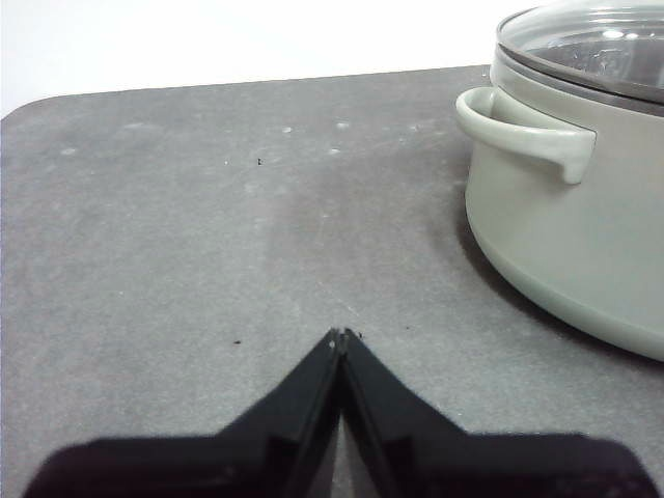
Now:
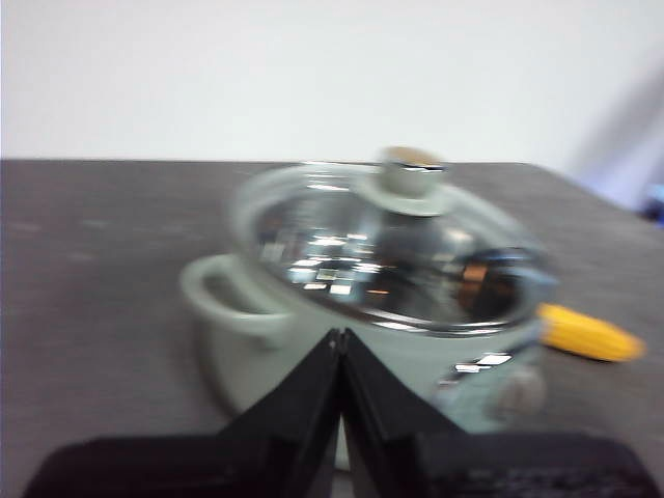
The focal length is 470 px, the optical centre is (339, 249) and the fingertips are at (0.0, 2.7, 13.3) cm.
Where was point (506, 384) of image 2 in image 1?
out of view
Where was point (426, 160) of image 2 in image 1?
out of view
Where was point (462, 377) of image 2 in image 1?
out of view
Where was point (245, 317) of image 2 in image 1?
[528, 132]
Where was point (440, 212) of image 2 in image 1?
out of view
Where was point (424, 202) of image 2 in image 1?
out of view
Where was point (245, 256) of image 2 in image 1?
[519, 73]
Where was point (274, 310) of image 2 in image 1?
[565, 127]
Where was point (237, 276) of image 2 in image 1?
[507, 104]
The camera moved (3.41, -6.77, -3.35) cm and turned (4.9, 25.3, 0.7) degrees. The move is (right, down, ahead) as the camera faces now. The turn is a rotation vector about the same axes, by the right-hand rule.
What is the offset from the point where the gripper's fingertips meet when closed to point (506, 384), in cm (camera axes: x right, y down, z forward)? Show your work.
Same point in image 1: out of view, so can't triangulate
Depth ~ 27.7 cm
Right of the camera = (x - centre x) * depth / focal length = (506 - 339) * 27.7 / 470 = 9.8 cm
Down from the camera = (y - centre y) * depth / focal length = (384 - 249) * 27.7 / 470 = 8.0 cm
Offset = (right, down, depth) - fingertips = (9.8, 8.0, 27.7) - (0.0, 2.7, 13.3) = (9.8, 5.3, 14.4) cm
Would closing now pinch that exact spot? no
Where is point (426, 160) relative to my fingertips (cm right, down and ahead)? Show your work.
Same point in image 1: out of view, so can't triangulate
Depth ~ 31.1 cm
Right of the camera = (x - centre x) * depth / focal length = (426 - 339) * 31.1 / 470 = 5.8 cm
Down from the camera = (y - centre y) * depth / focal length = (160 - 249) * 31.1 / 470 = -5.9 cm
Offset = (right, down, depth) - fingertips = (5.8, -5.9, 31.1) - (0.0, 2.7, 13.3) = (5.8, -8.6, 17.8) cm
Would closing now pinch that exact spot? no
